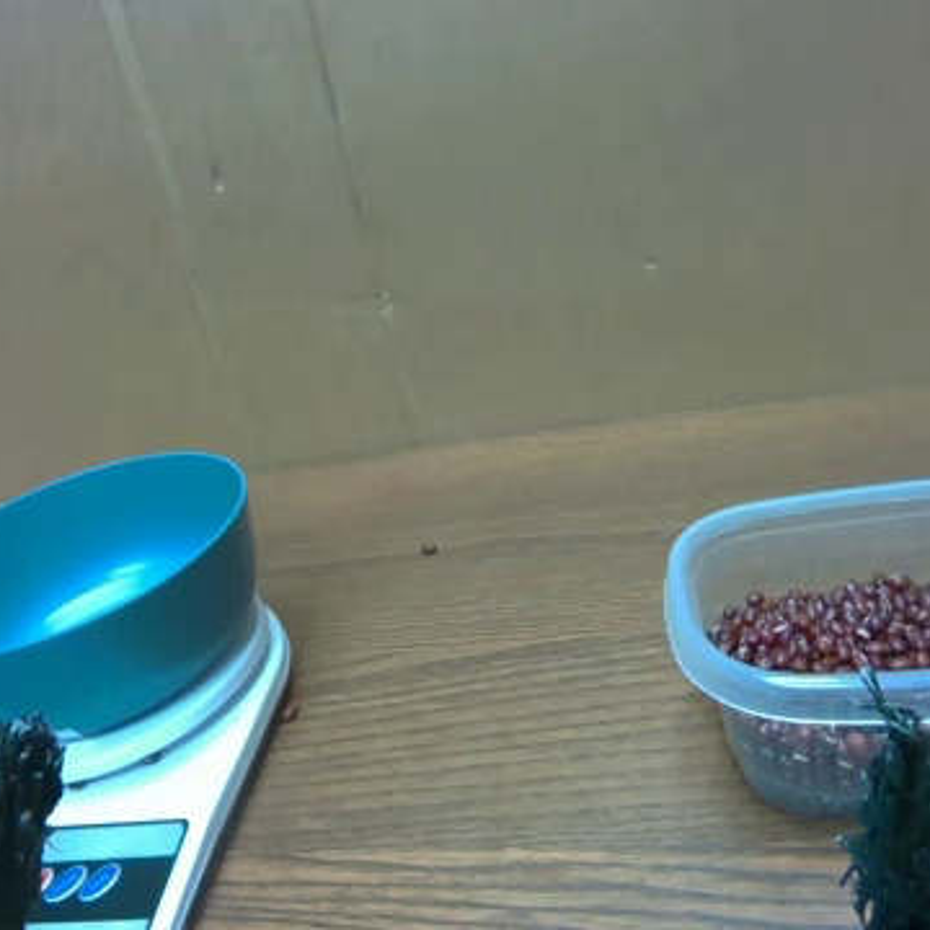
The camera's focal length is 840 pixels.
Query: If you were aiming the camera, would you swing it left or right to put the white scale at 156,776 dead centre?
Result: left
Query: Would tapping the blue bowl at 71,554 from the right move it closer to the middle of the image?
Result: no
